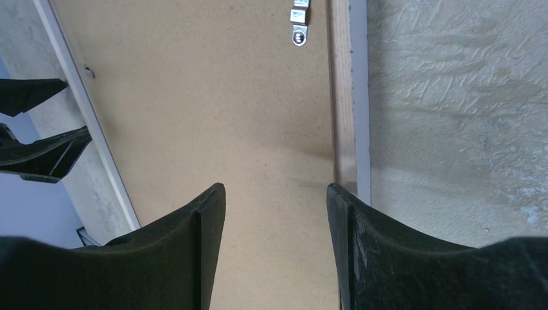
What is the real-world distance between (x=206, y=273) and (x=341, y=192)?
0.07 meters

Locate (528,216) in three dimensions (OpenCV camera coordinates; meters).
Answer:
(0.113, 0.026, 0.126)

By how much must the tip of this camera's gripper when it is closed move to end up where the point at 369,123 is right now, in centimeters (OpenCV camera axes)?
(5.0, -3.5, 0.2)

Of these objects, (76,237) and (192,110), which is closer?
(192,110)

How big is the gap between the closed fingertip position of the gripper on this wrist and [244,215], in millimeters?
109

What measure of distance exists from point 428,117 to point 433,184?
36mm

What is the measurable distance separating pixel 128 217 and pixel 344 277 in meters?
0.37

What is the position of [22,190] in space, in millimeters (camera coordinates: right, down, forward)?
(-539, 64, 583)

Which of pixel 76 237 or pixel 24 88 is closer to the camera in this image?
pixel 24 88

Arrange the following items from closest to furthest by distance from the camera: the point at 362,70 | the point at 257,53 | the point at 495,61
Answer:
the point at 495,61 → the point at 362,70 → the point at 257,53

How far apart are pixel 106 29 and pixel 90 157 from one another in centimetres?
24.3

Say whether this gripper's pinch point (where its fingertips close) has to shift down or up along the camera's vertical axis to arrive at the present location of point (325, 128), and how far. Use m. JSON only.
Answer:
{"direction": "up", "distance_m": 0.034}

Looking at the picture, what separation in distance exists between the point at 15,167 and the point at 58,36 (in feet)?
0.50

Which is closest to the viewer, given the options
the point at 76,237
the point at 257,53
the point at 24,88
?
the point at 257,53

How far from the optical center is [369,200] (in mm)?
169

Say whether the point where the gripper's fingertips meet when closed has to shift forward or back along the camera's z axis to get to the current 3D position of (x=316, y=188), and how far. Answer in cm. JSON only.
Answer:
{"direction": "forward", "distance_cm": 3.8}

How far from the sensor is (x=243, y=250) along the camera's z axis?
0.27m

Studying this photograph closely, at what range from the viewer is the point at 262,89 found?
0.18 metres

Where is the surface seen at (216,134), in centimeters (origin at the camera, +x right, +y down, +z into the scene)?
(-5.1, -2.0, 22.8)

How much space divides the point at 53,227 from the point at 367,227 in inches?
31.27

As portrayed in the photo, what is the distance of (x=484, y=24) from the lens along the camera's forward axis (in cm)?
10.8

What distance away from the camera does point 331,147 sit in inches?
6.54

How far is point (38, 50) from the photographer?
37.9 centimetres

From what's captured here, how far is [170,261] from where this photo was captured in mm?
72

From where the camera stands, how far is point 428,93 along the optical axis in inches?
5.09

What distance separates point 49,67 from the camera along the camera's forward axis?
38.3cm

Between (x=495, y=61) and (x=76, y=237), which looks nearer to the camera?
(x=495, y=61)
